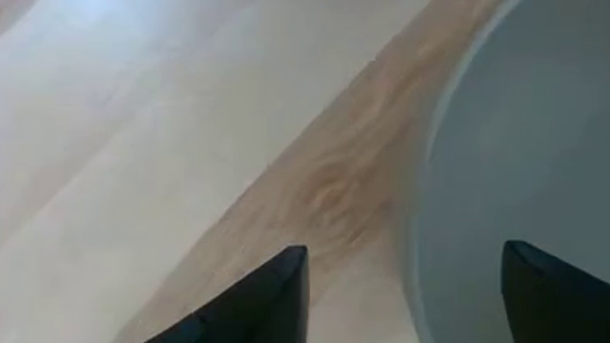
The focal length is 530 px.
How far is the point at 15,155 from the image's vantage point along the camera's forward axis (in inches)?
6.99

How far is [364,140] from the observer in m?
0.19

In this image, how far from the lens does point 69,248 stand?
18.4cm

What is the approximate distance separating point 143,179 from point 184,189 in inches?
0.54

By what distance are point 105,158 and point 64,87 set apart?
0.03 m

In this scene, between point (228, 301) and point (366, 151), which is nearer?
point (228, 301)

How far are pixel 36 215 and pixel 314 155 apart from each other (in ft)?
0.31

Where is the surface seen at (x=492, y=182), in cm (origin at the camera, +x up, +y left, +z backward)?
(-0.4, -7.2, -19.7)

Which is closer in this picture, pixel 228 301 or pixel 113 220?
pixel 228 301

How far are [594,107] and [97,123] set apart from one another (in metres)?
0.18

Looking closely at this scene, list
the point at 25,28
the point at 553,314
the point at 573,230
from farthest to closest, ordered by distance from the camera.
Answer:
the point at 573,230, the point at 25,28, the point at 553,314

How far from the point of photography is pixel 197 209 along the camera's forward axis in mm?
187

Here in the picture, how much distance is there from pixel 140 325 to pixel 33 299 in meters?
0.04

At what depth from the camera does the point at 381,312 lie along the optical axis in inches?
7.94

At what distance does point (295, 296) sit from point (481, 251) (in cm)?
12.7

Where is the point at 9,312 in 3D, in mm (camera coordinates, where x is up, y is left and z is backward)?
(-47, 98, -184)

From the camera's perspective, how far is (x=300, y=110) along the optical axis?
7.35 inches

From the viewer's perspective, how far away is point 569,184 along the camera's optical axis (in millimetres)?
202

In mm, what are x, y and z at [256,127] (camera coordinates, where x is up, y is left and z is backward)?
(15, 16, -186)

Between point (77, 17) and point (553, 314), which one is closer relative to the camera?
point (553, 314)

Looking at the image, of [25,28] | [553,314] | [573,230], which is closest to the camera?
[553,314]

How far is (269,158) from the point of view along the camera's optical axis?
188mm

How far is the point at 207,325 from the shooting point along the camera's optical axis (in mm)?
72
